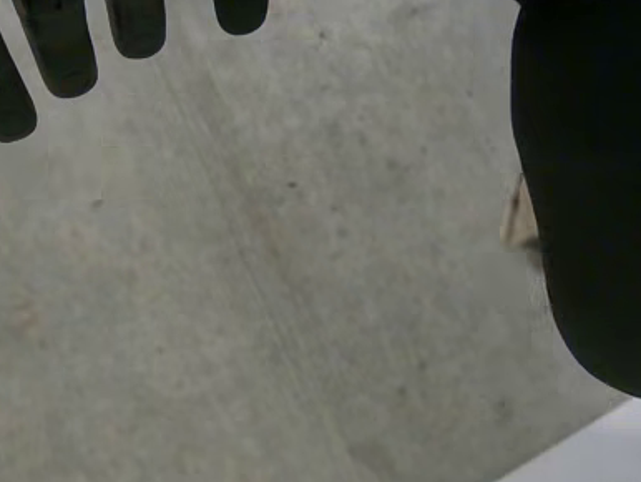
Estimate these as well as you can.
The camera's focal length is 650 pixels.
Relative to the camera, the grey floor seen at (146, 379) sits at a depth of 26.7 in.
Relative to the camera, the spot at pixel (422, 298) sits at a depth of 31.4 in.
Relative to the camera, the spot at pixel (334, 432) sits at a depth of 29.2 in.
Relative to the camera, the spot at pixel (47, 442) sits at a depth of 25.1 in.
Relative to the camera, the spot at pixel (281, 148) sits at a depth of 29.9 in.
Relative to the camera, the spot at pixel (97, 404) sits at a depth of 25.9 in.
